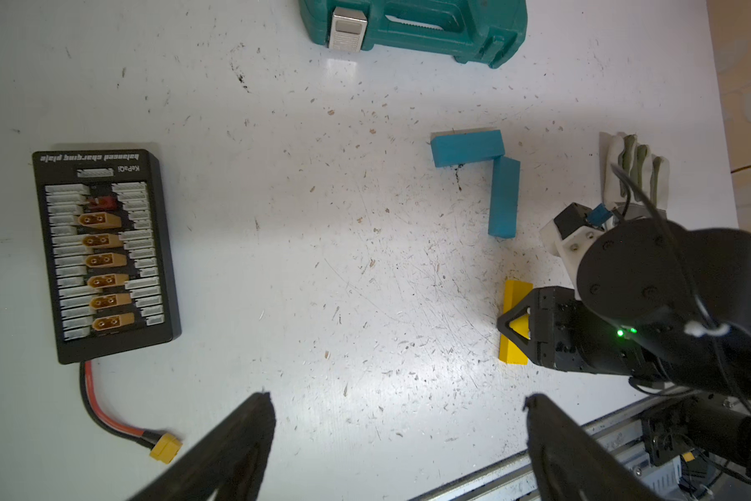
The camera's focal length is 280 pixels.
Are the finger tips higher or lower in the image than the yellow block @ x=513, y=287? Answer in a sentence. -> The finger tips are lower in the image.
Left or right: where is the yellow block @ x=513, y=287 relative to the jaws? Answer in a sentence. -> To line up with the yellow block @ x=513, y=287, the gripper must shift right.
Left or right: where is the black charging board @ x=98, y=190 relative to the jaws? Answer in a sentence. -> To line up with the black charging board @ x=98, y=190, the gripper must shift left.
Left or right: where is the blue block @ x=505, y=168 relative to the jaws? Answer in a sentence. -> To line up with the blue block @ x=505, y=168, the gripper must shift right.
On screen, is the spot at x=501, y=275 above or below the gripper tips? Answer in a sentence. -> In the picture, the spot at x=501, y=275 is above the gripper tips.
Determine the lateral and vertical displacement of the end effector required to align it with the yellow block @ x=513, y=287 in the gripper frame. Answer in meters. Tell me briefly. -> Move 0.136 m to the right and 0.101 m down.
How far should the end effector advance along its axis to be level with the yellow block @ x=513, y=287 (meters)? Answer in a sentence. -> The remaining forward travel before the fingers are even with the yellow block @ x=513, y=287 is 0.215 m.
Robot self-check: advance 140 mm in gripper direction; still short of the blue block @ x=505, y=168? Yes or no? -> yes
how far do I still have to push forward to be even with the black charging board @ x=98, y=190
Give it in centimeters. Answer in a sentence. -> Looking down the gripper's axis, the fingertips are behind the black charging board @ x=98, y=190 by 14.6 cm.
